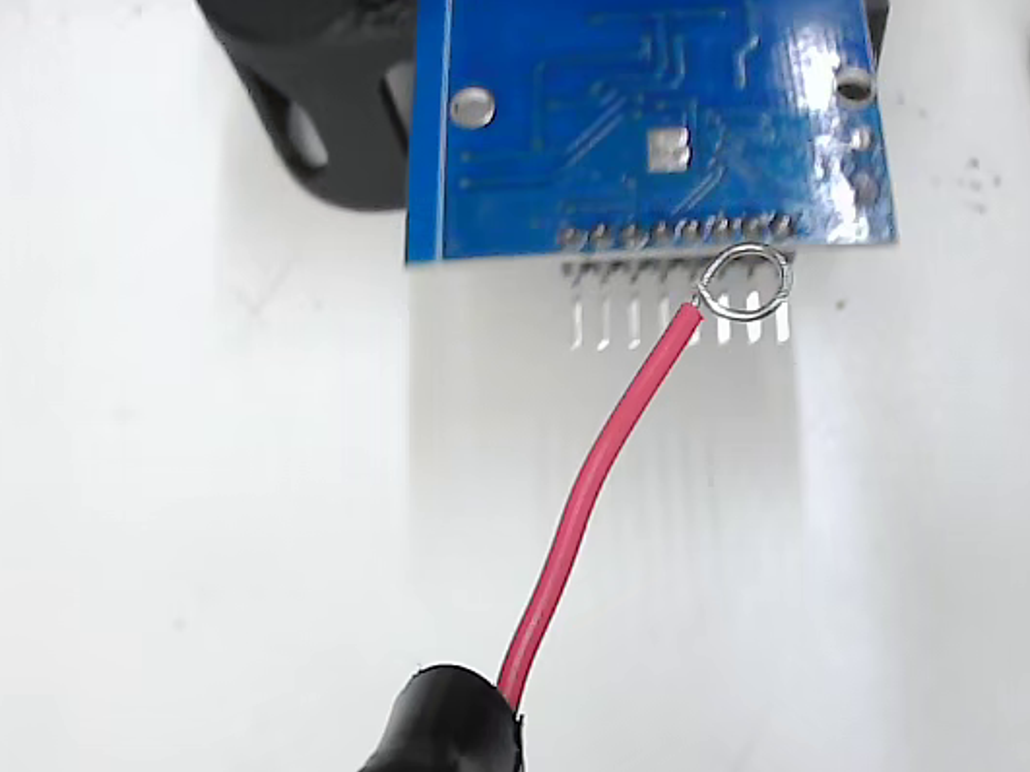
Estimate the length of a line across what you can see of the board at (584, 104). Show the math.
True size ≈ 8.6 cm
Opposite edges: (418, 104), (877, 104)
Size in pixels = 877 - 418 = 459 px
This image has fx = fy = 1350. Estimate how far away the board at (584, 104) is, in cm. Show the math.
Distance = focal length × true size / size in pixels = 1350 × 8.6 / 459 = 25.3 cm
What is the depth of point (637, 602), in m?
0.291
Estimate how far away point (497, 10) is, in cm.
24.9
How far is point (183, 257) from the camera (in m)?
0.327
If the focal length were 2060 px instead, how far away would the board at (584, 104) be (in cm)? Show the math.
Distance = focal length × true size / size in pixels = 2060 × 8.6 / 459 = 38.6 cm
